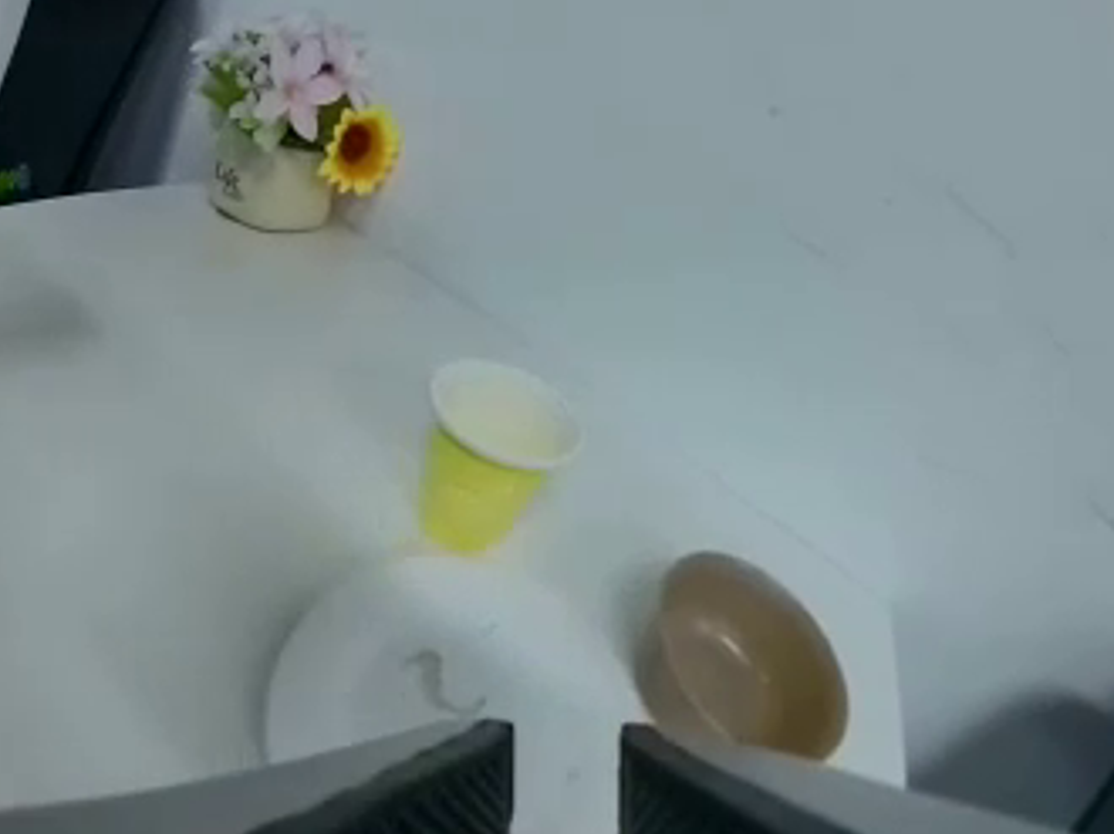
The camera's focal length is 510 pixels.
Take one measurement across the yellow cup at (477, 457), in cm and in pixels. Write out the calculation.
Real size ≈ 5.6 cm
Edge pixels: (431, 452), (559, 467)
Apparent size = sqrt((559 - 431)^2 + (467 - 452)^2) = 129 px
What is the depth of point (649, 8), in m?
0.303
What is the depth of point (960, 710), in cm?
43.3
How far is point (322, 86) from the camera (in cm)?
32.3
